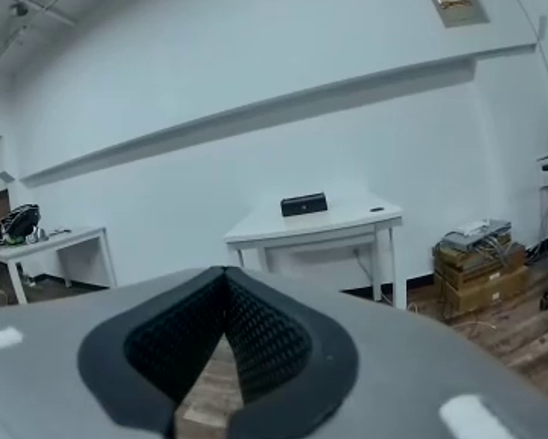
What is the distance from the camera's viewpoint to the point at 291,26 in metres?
1.23

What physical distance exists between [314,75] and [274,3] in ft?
2.12

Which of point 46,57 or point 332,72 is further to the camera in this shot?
point 46,57

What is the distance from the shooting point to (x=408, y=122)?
4.714 ft

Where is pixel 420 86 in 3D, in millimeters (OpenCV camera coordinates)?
(1093, -864, 1356)

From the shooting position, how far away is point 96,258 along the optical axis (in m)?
2.16

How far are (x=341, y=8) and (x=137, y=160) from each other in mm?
2106

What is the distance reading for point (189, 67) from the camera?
4.580ft

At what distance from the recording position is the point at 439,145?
1.44 metres

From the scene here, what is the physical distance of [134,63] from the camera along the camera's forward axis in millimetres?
1440

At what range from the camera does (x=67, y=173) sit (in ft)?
6.65

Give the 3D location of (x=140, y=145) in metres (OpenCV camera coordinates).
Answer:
(-1.208, -0.630, 1.783)

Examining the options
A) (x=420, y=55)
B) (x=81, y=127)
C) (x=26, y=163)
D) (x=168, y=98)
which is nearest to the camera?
(x=420, y=55)

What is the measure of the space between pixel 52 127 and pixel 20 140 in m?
1.01

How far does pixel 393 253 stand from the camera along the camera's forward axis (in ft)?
3.52

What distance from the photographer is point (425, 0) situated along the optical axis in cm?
104.0

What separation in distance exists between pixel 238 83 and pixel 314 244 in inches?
45.74

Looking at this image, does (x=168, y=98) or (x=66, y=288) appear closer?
(x=168, y=98)

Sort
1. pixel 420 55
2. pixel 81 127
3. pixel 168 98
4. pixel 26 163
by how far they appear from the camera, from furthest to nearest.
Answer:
pixel 26 163, pixel 81 127, pixel 168 98, pixel 420 55

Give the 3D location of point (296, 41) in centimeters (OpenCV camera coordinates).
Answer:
(19.6, -116.7, 125.7)

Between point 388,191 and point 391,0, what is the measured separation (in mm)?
1342

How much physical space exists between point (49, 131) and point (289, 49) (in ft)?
9.27

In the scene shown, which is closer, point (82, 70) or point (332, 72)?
point (332, 72)
